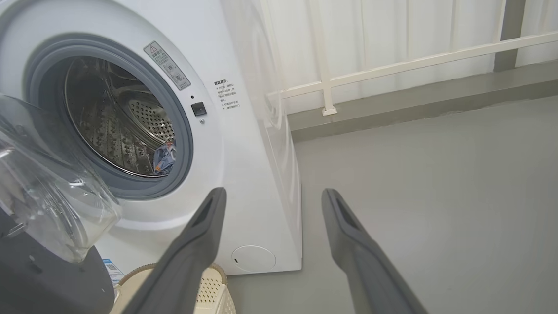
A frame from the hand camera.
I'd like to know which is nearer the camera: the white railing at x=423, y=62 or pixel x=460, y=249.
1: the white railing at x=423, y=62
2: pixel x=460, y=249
2
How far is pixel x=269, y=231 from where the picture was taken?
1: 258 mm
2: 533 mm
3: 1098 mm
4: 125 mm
2
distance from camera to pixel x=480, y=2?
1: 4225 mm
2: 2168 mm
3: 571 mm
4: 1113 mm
4
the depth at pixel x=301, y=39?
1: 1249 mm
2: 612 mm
1
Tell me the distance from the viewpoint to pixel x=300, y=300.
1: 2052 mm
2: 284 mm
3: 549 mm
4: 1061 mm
3
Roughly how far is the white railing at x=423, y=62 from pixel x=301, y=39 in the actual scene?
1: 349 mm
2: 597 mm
2
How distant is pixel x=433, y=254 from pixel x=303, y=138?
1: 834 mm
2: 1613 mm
1
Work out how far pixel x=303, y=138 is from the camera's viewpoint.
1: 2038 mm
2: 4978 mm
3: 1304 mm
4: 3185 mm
3
